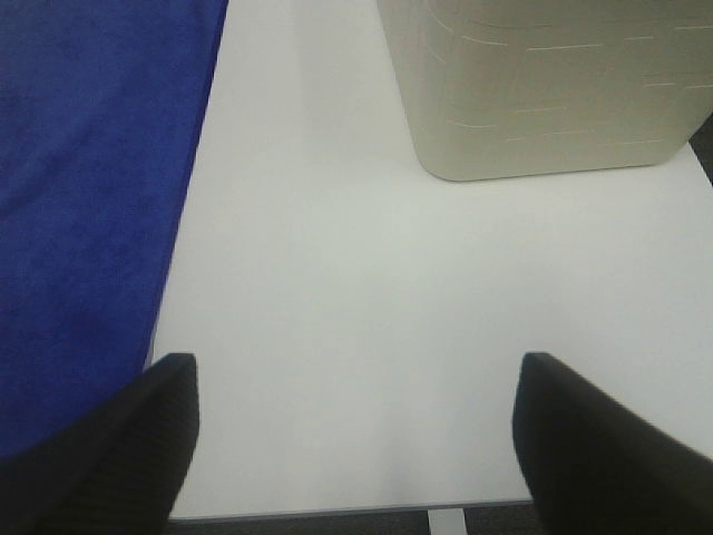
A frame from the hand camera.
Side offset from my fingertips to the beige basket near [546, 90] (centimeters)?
Maybe 10.9 centimeters right.
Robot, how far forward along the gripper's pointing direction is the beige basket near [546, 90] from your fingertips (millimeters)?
I'd say 216 millimeters.
